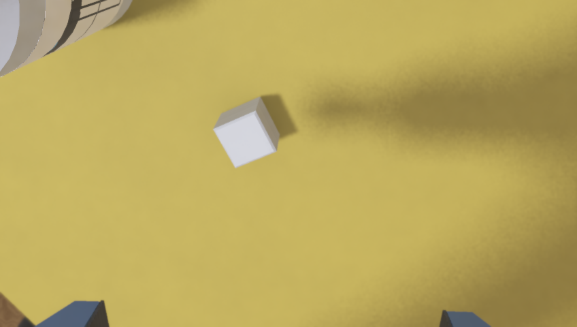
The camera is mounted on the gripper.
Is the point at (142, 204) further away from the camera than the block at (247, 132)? Yes
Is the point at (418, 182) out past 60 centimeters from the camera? No
